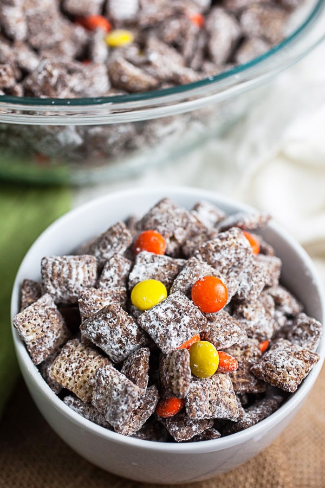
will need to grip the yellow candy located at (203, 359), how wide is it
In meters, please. 0.012 metres
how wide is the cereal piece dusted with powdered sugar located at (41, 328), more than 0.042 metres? no
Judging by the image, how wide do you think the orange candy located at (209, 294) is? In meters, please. 0.012 metres
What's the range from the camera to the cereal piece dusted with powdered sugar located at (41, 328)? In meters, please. 0.275 metres
